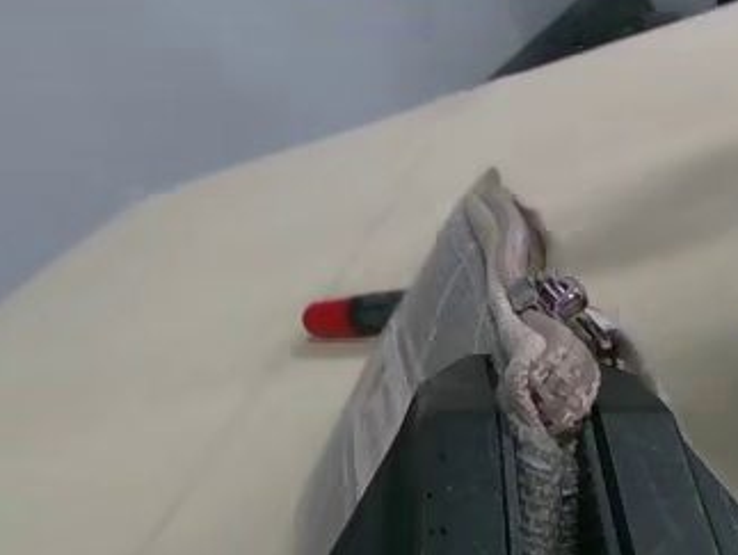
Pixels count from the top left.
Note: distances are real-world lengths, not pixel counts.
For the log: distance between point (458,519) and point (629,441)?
0.7 inches
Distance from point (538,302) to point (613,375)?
0.5 inches
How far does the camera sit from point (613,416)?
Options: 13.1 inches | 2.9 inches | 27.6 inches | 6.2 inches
2.9 inches
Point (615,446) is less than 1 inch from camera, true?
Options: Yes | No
No
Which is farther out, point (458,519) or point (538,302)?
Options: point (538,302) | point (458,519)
point (538,302)
